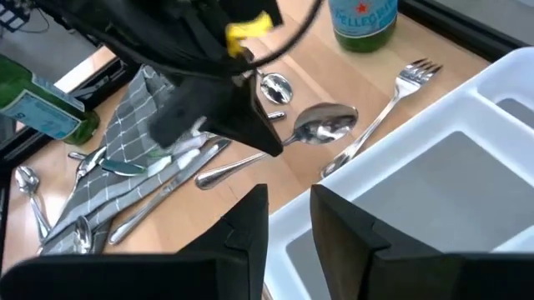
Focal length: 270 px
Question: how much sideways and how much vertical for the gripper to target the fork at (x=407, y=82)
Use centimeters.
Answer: 14.4 centimetres right, 2.0 centimetres up

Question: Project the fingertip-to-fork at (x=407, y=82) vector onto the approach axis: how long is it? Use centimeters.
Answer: about 20.6 centimetres

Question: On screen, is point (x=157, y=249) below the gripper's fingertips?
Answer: yes

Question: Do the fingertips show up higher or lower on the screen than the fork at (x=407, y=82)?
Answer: lower

